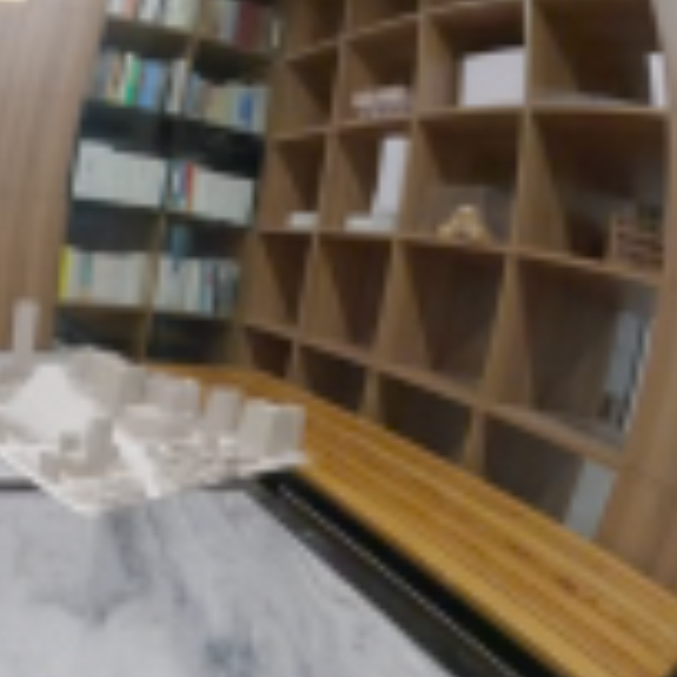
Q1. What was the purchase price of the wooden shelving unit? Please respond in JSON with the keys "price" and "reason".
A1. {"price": null, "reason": "The price cannot be determined from the photo."}

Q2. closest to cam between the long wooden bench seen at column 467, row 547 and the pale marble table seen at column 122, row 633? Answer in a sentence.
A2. Comparing the long wooden bench seen at column 467, row 547 with the pale marble table seen at column 122, row 633, the nearer to the camera is the pale marble table.

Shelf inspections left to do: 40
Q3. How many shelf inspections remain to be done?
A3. There are 40 shelf inspections left to do.

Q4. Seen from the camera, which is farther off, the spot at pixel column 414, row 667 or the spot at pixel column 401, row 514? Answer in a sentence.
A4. In terms of distance to the camera, between the spot at pixel column 414, row 667 and the spot at pixel column 401, row 514 the larger belongs to the spot at pixel column 401, row 514.

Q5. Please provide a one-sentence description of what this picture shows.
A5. The picture shows a white architectural-style model on a pale marble-patterned surface, with a long wooden surface and tall wooden shelves holding books and other objects behind it.

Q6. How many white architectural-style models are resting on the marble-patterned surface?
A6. There is one white architectural-style model on the surface.

